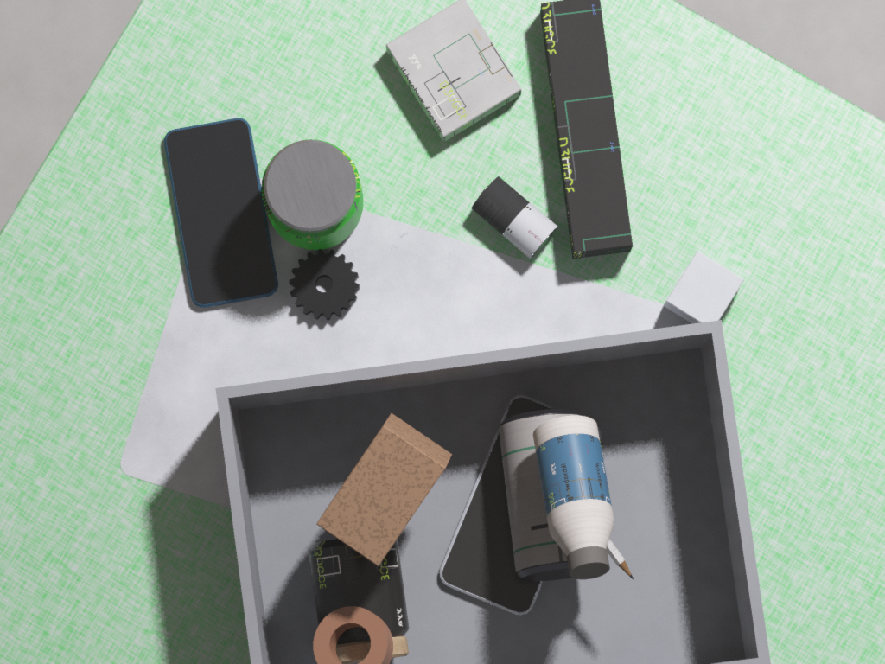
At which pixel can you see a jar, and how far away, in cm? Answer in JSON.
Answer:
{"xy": [312, 194], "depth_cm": 264.7}

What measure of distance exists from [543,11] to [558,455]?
36.3 centimetres

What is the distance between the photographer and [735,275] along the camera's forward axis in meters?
2.705

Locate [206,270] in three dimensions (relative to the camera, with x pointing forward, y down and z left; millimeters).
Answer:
(2735, -48, 183)

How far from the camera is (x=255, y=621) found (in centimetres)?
259.6

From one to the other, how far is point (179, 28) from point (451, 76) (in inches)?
8.66

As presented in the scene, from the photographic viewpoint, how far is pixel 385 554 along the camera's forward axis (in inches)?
101.47

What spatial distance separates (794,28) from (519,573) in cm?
116.5

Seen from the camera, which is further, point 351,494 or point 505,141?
point 505,141

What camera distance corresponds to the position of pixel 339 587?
8.694 feet

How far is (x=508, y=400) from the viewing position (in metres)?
2.729

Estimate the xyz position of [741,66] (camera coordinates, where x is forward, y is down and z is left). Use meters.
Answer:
(2.757, -0.209, -0.234)

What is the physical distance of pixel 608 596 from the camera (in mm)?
2713

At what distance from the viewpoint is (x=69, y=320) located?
2740 millimetres

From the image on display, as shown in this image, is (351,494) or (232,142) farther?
(232,142)

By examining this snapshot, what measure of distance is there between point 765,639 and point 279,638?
38.3cm

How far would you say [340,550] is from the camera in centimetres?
265.1

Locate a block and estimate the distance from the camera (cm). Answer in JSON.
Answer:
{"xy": [703, 290], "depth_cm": 270.4}
